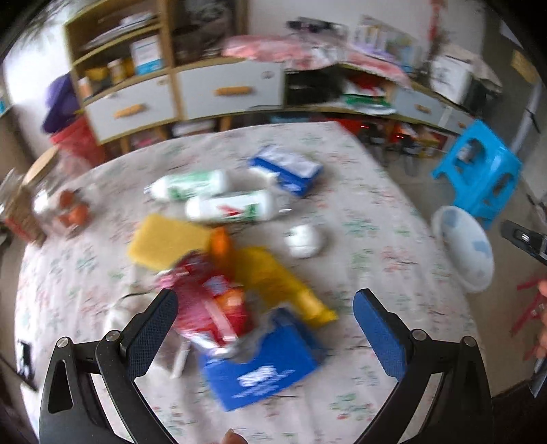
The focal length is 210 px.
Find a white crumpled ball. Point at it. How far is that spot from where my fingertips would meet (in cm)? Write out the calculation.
Where the fingertips would meet: at (267, 284), depth ≈ 13.1 cm
White crumpled ball: at (303, 239), depth ≈ 21.9 cm
Ahead = object depth − fingertip depth = 21.9 − 13.1 = 8.8 cm
Right of the fingertips ≈ 3.8 cm
Down from the fingertips ≈ -2.4 cm
Total distance = √(ahead² + right² + down²) = √(8.8² + 3.8² + (-2.4)²) = 9.9 cm
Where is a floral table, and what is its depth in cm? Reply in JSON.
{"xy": [369, 191], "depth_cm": 29.1}
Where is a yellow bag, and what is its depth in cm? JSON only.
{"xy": [274, 277], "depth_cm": 19.4}
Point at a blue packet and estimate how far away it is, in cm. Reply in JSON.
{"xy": [263, 372], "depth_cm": 13.5}
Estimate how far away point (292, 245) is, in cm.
22.3
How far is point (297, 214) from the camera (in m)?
0.261
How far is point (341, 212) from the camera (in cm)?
26.5
